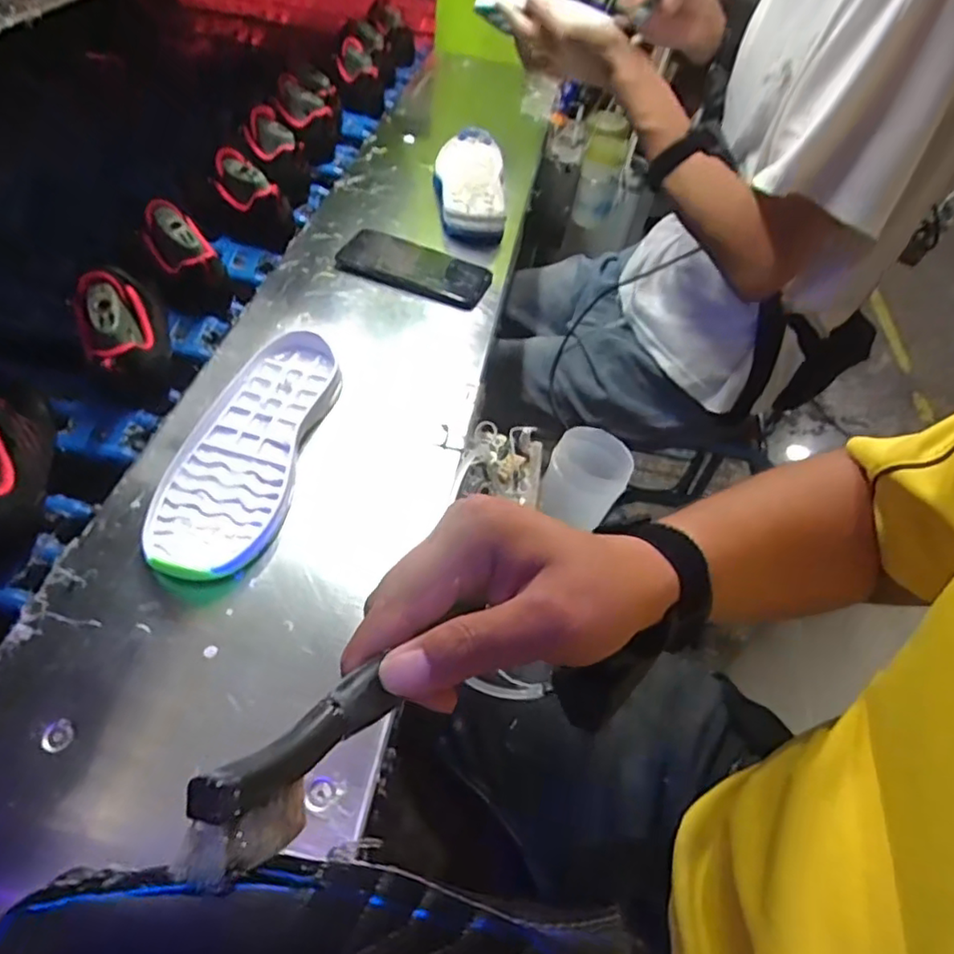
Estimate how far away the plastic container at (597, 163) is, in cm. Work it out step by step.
Opposite edges: (612, 111), (590, 230)
Physical size ≈ 20.9 cm
Size in the image = sqrt((612 - 590)^2 + (230 - 111)^2) = 121 px
Focal length ≈ 620 px
Depth = focal length * physical size / size in the image = 620 * 20.9 / 121 = 107.1 cm
